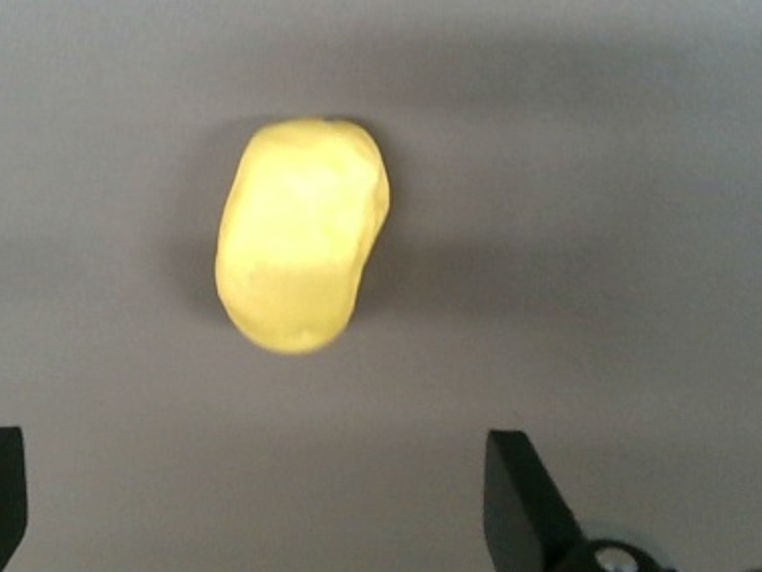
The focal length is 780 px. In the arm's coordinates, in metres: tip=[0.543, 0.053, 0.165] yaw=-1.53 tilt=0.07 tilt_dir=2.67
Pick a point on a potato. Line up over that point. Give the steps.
Potato: pixel (301, 232)
Going straight down, the gripper lands at: (287, 307)
Gap right in the image ≈ 0.005 m
Gap up in the image ≈ 0.028 m
Image right, in the arm's axes = (cos(yaw), sin(yaw)) = (cos(-1.53), sin(-1.53)) = (0.041, -0.999)
Image up, in the arm's axes = (-sin(yaw), cos(yaw)) = (0.999, 0.041)
Move = gap right × image right + gap up × image up = 0.005 × (0.041, -0.999) + 0.028 × (0.999, 0.041) = (0.028, -0.004) m
Goal = tip + move = (0.543, 0.053) + (0.028, -0.004) = (0.571, 0.049) m
Distance to move = √(0.028² + (-0.004)²) = 0.028 m
Lined up before moving (within 0.02 m)? 0.028 ≥ 0.02, so no
